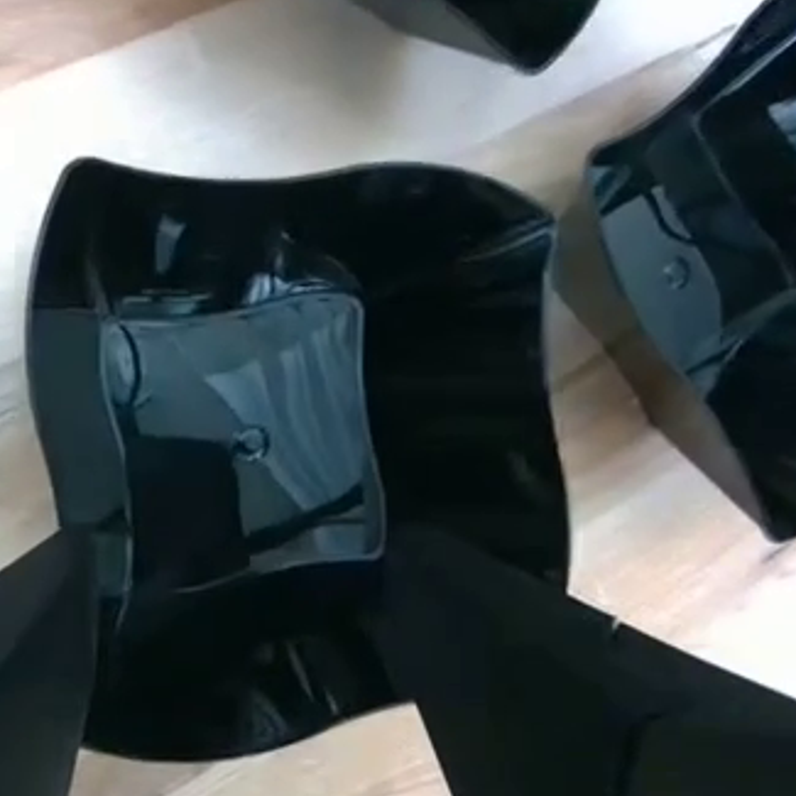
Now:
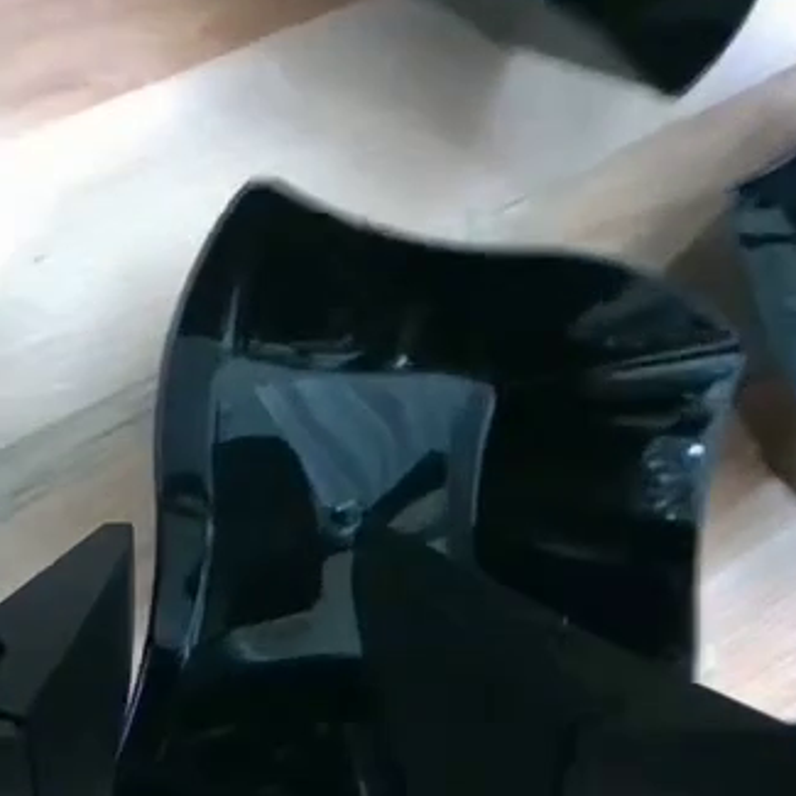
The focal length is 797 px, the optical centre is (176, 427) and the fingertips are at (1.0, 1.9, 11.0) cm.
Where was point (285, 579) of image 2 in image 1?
[207, 509]
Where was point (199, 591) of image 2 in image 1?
[126, 538]
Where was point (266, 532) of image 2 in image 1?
[178, 473]
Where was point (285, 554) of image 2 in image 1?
[203, 488]
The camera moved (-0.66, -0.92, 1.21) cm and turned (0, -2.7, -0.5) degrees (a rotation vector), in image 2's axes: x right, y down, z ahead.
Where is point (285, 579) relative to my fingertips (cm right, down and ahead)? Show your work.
Same point in image 1: (207, 509)
Lens distortion: small
Without the rotation = (207, 509) rotated by (0, 2.7, 0.5) degrees = (244, 510)
Shift in y = 510 - 579 = -69 px
Pixels from centre = 510 - 427 = 83 px
Depth = (focal length * move down - pixels from centre * move ahead) / shift = (797 * (-0.92) - 83 * 1.21) / (-69) = (-733.24 - 100.43) / (-69) = -833.67 / (-69) = 12.1 cm
Right of the camera = (x - centre x) * depth / focal length = (285 - 176) * 12.1 / 797 = 1.7 cm
Down from the camera = (y - centre y) * depth / focal length = (579 - 427) * 12.1 / 797 = 2.3 cm
Offset = (right, down, depth) - fingertips = (1.7, 2.3, 12.1) - (1.0, 1.9, 11.0) = (0.7, 0.4, 1.1) cm
Would closing now pinch that exact spot? maybe
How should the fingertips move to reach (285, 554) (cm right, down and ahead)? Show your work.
Same point in image 1: (203, 488)
Lens distortion: small
Without the rotation = (203, 488) rotated by (0, 2.7, 0.5) degrees = (240, 489)
Shift in y = 489 - 554 = -65 px
Pixels from centre = 489 - 427 = 62 px
Depth = (focal length * move down - pixels from centre * move ahead) / shift = (797 * (-0.92) - 62 * 1.21) / (-65) = (-733.24 - 75.02) / (-65) = -808.26 / (-65) = 12.4 cm
Right of the camera = (x - centre x) * depth / focal length = (285 - 176) * 12.4 / 797 = 1.7 cm
Down from the camera = (y - centre y) * depth / focal length = (554 - 427) * 12.4 / 797 = 2.0 cm
Offset = (right, down, depth) - fingertips = (1.7, 2.0, 12.4) - (1.0, 1.9, 11.0) = (0.7, 0.1, 1.4) cm
Would closing now pinch that exact spot? maybe
